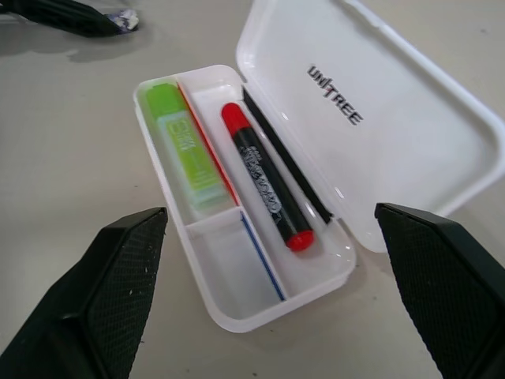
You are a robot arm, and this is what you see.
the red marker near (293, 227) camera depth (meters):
0.180
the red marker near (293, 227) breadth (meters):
0.016
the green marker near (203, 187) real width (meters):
0.023
